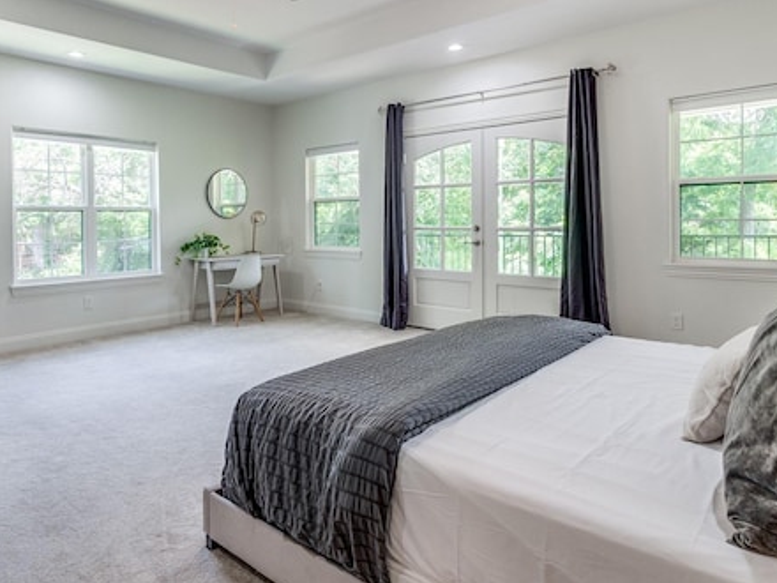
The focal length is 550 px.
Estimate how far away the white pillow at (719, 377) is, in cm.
144.3
